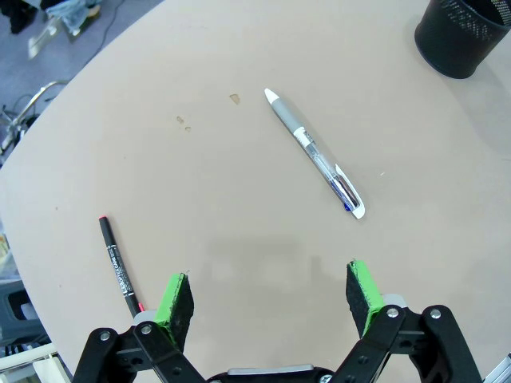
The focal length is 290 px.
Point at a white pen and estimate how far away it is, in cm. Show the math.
Position in the image: (315, 154)
Opposite edges: (271, 90), (363, 216)
Span in the image = sqrt((363 - 271)^2 + (216 - 90)^2) = 156 px
Actual span ≈ 13.9 cm
Distance = focal length * actual span / span in the image = 290 * 13.9 / 156 = 25.8 cm
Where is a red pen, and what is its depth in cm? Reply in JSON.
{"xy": [117, 264], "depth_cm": 26.1}
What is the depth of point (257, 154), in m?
0.258
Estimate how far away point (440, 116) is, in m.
0.233
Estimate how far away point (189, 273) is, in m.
0.256
